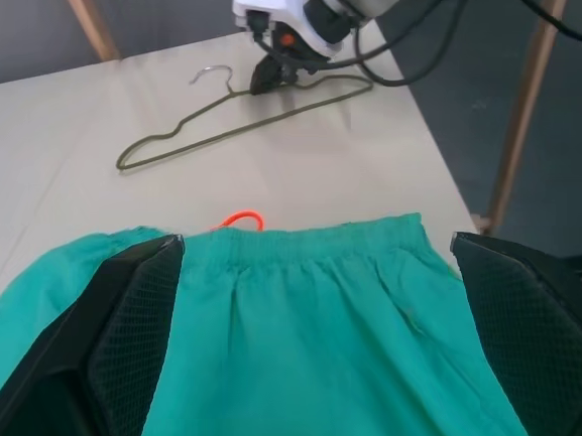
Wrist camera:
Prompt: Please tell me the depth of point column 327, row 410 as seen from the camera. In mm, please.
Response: 196

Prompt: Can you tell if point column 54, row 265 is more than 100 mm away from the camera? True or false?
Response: true

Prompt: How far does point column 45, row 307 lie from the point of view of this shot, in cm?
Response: 24.5

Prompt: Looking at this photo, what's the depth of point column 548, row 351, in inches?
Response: 2.7

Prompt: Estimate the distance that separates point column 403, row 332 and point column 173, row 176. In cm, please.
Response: 26.5

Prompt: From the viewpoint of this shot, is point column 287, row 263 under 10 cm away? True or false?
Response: false

